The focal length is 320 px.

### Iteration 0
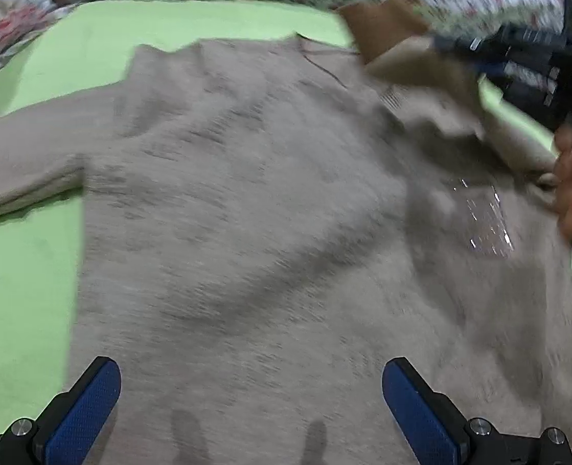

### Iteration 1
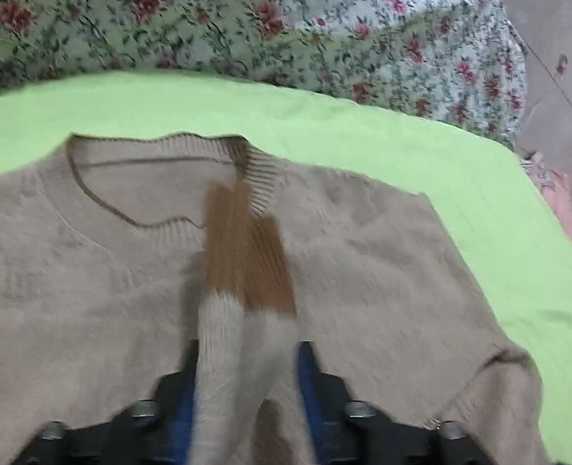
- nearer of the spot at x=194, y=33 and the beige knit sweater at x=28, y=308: beige knit sweater at x=28, y=308
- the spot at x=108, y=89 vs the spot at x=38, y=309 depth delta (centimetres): 14.3
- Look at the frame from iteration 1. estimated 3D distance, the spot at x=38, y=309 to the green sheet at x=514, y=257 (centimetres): 47.1
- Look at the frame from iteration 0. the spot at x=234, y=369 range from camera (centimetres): 14.9

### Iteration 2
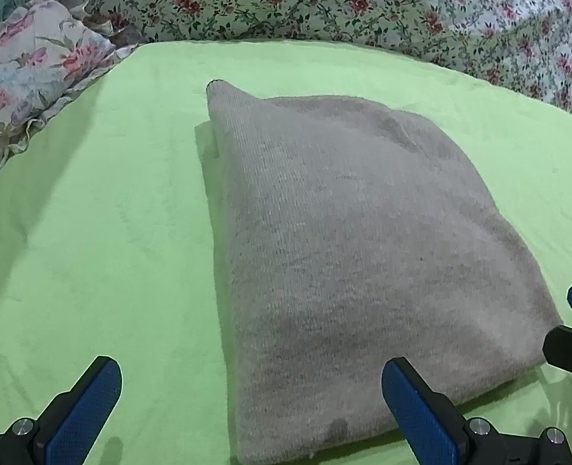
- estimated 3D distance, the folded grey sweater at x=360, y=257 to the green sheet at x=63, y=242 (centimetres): 23.9
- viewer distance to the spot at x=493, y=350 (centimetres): 15.4
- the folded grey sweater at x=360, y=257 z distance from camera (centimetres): 17.2

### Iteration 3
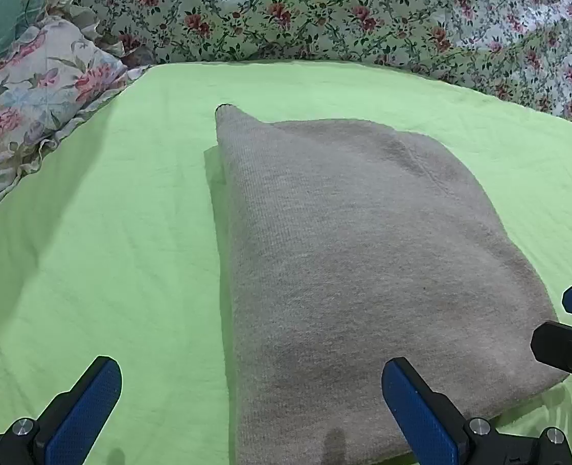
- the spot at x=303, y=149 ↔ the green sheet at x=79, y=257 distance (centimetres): 22.0
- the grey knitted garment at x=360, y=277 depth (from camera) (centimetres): 17.3
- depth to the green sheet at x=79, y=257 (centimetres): 24.1
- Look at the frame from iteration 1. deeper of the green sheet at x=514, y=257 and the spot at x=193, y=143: green sheet at x=514, y=257
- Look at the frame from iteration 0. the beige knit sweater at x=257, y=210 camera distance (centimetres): 19.8
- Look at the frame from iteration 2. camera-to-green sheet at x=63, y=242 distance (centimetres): 22.6
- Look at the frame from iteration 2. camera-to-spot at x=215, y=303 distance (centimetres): 20.4
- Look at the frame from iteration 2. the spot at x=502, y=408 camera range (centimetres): 16.3
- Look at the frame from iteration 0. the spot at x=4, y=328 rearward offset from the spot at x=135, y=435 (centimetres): 2.8
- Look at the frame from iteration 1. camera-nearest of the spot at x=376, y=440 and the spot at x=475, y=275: spot at x=376, y=440
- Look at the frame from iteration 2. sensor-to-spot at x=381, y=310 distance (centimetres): 16.1
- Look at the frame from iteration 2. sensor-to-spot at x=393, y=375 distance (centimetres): 10.2
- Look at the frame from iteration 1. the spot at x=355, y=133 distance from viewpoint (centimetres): 37.6
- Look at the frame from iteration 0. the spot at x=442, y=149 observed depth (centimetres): 31.2
